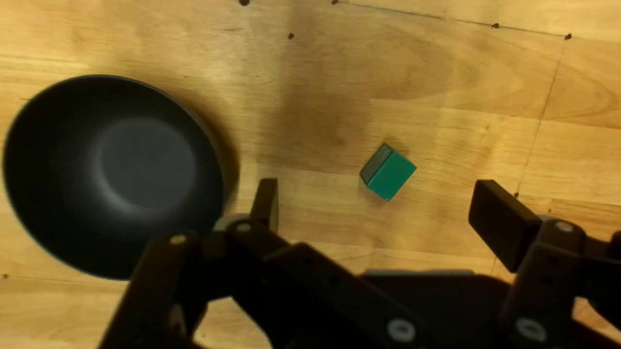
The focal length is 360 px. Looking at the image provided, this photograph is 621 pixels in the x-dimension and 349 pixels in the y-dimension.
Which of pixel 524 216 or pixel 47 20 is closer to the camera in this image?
pixel 524 216

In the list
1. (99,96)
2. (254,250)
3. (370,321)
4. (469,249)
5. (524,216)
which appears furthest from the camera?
(469,249)

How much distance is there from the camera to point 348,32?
1.055ft

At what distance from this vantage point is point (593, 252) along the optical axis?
11.3 cm

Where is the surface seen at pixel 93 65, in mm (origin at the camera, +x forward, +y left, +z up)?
(324, 199, 101)

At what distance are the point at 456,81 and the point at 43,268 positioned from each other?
45.8cm

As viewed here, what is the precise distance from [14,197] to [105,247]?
82mm

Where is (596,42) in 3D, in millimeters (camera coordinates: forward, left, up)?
(327, -260, 122)

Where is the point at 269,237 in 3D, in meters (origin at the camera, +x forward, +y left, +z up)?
(0.108, 0.013, -0.019)

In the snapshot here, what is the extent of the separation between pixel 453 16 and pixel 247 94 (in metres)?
0.199

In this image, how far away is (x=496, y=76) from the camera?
0.332m

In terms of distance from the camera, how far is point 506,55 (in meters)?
0.328

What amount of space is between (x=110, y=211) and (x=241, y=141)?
144mm

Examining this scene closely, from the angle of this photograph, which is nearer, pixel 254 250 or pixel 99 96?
pixel 254 250

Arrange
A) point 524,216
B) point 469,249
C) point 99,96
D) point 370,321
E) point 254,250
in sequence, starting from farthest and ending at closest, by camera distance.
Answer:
point 469,249, point 99,96, point 524,216, point 254,250, point 370,321

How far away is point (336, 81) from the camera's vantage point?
0.331 meters

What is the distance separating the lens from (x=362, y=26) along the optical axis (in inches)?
12.61

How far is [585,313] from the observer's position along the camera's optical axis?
15.93 inches

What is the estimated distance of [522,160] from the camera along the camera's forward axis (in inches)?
13.81

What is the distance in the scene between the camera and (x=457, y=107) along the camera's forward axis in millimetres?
338

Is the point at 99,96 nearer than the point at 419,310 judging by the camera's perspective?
No

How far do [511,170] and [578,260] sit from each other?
28.9cm

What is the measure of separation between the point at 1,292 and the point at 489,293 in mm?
485
